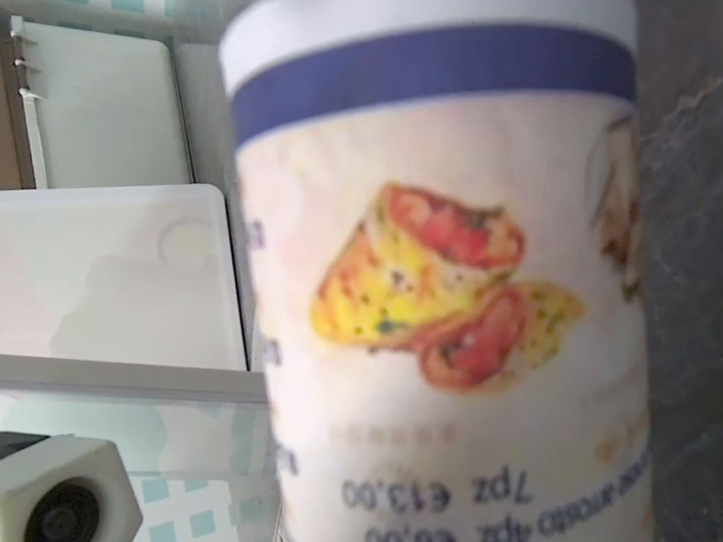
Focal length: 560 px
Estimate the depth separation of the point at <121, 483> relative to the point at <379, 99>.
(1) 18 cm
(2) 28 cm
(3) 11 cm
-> 3
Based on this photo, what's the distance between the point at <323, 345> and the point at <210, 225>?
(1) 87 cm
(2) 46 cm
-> 2
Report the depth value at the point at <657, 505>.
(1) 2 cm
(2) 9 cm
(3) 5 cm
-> 2
